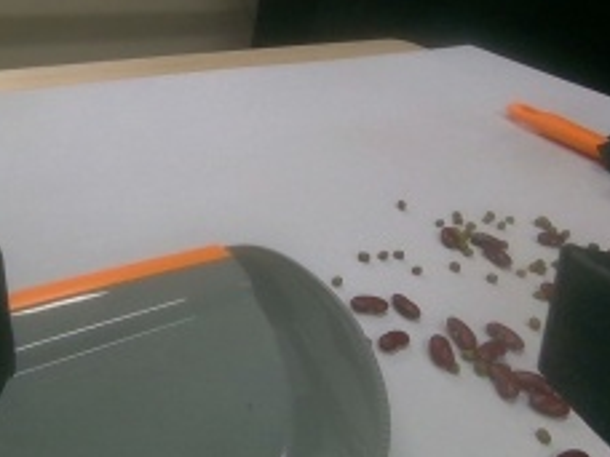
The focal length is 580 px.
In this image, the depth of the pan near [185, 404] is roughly 191 mm.
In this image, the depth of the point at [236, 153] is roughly 363 mm.
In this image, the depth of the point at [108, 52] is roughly 1542 mm.
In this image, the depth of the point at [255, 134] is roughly 394 mm.
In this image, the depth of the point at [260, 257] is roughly 246 mm.
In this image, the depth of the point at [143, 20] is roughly 1565 mm.
